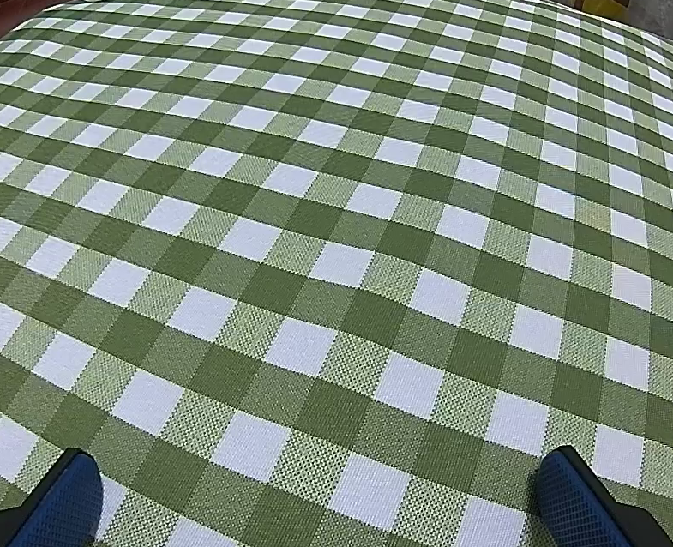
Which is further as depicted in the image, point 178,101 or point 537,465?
point 178,101

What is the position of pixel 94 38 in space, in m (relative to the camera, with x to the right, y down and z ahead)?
(-0.131, -0.132, 0.248)

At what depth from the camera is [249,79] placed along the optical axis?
21.5cm

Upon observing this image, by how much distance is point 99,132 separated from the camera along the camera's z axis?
0.626 ft

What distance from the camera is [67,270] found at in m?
0.15

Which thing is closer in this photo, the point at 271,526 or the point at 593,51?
the point at 271,526

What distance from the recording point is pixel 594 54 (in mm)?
249

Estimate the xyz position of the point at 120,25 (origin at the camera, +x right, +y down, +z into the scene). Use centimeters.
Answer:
(-12.1, -14.3, 25.8)

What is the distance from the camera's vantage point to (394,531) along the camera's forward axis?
0.10m

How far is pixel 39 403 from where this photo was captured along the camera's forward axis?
0.12m

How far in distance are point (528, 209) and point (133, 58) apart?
19.4 cm

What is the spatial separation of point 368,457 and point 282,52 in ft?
0.62

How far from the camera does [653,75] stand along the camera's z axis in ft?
0.81

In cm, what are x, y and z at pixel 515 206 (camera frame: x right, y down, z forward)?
(6.0, -2.3, 16.9)

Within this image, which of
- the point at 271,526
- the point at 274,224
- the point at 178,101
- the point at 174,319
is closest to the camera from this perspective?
the point at 271,526

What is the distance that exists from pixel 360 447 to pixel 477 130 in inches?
5.26

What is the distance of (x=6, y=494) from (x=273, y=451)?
0.07m

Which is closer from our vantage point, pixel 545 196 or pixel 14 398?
pixel 14 398

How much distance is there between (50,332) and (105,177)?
65 millimetres

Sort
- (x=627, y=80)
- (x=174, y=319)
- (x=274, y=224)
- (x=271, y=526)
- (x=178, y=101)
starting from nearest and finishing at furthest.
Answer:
(x=271, y=526)
(x=174, y=319)
(x=274, y=224)
(x=178, y=101)
(x=627, y=80)

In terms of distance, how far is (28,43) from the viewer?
0.25 meters

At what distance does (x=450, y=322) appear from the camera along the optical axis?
139 mm

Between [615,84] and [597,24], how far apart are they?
2.94 inches
